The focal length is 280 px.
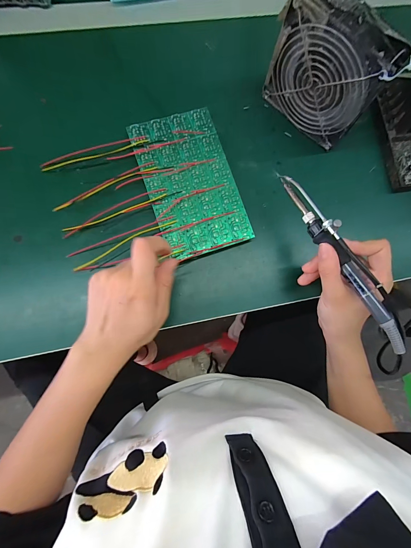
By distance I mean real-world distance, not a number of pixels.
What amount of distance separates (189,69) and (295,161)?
7.42 inches

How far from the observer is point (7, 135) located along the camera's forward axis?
0.340 meters

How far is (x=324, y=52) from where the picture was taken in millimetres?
272

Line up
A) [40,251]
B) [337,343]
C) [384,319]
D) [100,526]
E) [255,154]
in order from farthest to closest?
[255,154]
[40,251]
[337,343]
[384,319]
[100,526]

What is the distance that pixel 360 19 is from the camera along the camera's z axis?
0.251 metres

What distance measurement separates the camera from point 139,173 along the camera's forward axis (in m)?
0.329

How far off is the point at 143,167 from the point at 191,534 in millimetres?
333

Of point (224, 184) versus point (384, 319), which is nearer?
point (384, 319)

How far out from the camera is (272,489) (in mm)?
178

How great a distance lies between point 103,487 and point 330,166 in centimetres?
42.5

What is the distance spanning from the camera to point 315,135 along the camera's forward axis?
0.358 m

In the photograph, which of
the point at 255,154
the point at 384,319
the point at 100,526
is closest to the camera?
the point at 100,526

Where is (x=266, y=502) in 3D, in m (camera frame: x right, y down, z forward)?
(0.038, 0.144, 0.170)

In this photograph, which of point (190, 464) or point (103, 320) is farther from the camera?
point (103, 320)

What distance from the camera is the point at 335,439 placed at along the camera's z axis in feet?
0.711

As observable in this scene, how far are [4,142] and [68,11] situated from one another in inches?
7.83

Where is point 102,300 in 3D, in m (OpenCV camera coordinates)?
(-0.093, 0.023, 0.254)

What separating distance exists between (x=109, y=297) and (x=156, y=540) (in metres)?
0.171

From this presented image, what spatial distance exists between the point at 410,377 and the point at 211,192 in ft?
3.995

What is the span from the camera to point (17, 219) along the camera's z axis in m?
0.326

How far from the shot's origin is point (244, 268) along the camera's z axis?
329mm

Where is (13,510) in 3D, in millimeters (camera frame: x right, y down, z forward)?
(-165, 204, 243)

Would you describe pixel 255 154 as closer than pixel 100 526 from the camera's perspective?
No
